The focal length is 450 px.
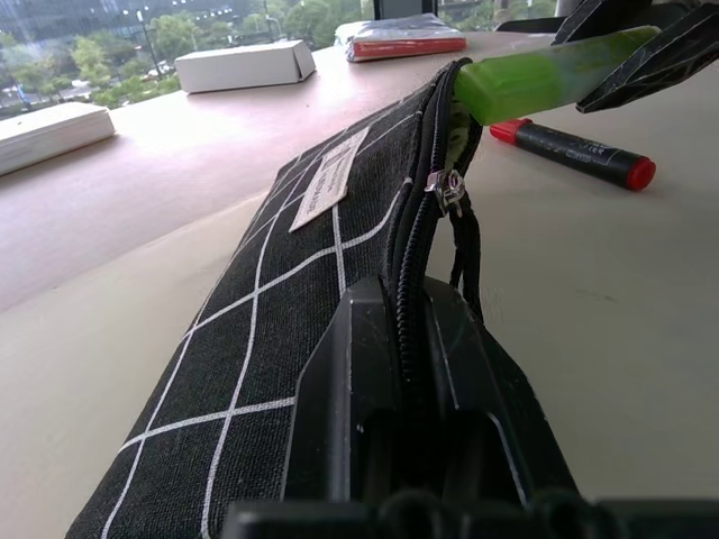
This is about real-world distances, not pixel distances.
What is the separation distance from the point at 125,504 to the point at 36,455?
0.185 feet

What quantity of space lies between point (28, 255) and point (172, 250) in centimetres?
9.2

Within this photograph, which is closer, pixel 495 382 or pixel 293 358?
pixel 495 382

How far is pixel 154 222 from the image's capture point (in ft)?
0.869

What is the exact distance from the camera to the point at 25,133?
380mm

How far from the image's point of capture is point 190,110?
1.597 feet

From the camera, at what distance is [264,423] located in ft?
0.322

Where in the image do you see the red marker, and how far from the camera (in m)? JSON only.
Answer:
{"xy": [579, 156], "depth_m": 0.250}

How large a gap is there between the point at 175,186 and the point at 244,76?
0.944 ft

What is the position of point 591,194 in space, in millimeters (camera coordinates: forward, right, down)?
(236, 127, -42)

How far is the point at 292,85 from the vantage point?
52.3cm

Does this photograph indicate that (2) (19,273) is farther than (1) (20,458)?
Yes

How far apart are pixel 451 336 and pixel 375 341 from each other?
12mm

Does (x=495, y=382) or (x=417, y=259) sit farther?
(x=417, y=259)

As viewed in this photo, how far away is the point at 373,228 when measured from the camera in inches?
4.49

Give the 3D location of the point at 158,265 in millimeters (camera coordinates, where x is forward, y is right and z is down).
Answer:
(223, -99, -3)

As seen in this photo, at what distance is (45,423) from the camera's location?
0.490 ft

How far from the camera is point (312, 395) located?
66 mm
